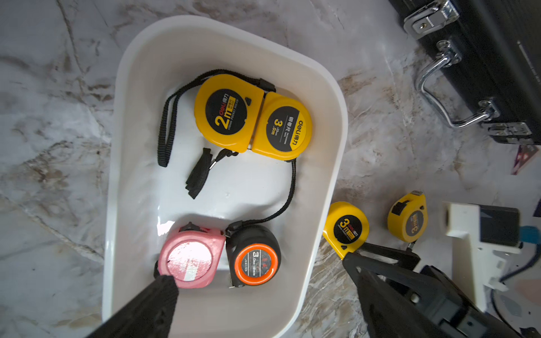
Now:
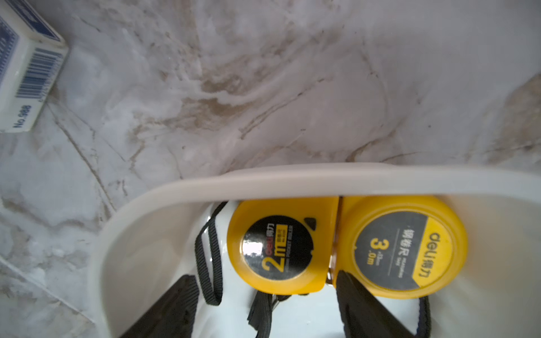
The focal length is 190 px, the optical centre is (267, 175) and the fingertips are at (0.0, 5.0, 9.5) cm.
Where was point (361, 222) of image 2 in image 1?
[272, 109]
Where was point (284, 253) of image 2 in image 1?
[230, 116]
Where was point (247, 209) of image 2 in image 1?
[214, 80]
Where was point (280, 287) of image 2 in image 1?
[222, 139]
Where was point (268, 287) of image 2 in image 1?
[215, 137]
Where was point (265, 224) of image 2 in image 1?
[223, 93]
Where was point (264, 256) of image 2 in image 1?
[217, 115]
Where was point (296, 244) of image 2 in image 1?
[238, 112]
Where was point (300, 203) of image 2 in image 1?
[245, 86]
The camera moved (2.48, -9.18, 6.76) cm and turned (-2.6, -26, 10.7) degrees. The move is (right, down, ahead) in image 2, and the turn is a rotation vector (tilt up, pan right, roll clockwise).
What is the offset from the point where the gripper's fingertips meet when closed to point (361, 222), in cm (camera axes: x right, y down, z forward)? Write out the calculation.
Same point in image 1: (272, 109)
Lens distortion: small, but non-square pixels can throw off triangulation
Depth by eye ≈ 8.6 cm
Right of the camera = (x − centre x) × depth / focal length = (361 − 267) × 8.6 / 190 = 4.3 cm
Down from the camera = (y − centre y) × depth / focal length = (222 − 175) × 8.6 / 190 = 2.1 cm
Offset = (right, down, depth) − fingertips = (4.3, 2.1, 8.6) − (0.0, 5.0, 9.5) = (4.3, -2.9, -0.9) cm
If I closed now, would that point be between the fingertips? no
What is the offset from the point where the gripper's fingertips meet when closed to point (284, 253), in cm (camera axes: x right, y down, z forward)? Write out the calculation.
Same point in image 1: (230, 116)
Lens distortion: small
Without the rotation = (230, 116) rotated by (2.6, 26, -10.7) degrees = (306, 106)
Parallax in y = 106 − 253 = -147 px
Pixels from centre = 106 − 175 = -69 px
Depth = (focal length × move down − pixels from centre × move ahead) / parallax = (190 × (-9.18) − (-69) × 6.76) / (-147) = (-1744.2 − (-466.44)) / (-147) = -1277.76 / (-147) = 8.7 cm
Right of the camera ≈ 0.8 cm
Down from the camera ≈ 3.3 cm
Offset = (right, down, depth) − fingertips = (0.8, 3.3, 8.7) − (0.0, 5.0, 9.5) = (0.8, -1.7, -0.8) cm
If I closed now, would that point be between the fingertips? no
